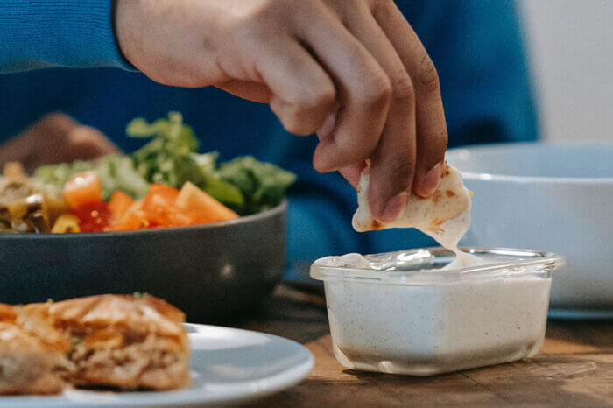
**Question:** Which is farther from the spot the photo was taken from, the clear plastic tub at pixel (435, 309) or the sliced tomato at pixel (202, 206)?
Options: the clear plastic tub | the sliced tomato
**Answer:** the sliced tomato

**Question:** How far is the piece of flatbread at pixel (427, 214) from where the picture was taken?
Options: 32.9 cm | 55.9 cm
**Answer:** 55.9 cm

